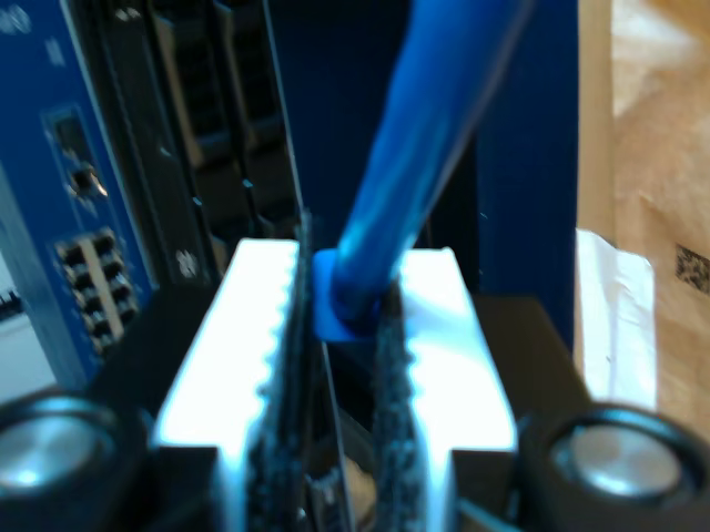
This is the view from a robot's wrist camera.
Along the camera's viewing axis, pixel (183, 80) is 0.314 m out.
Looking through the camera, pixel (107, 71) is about 0.296 m away.
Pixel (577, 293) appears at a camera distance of 0.382 m.
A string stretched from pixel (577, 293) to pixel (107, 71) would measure 0.267 m.
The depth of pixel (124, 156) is 0.316 m.
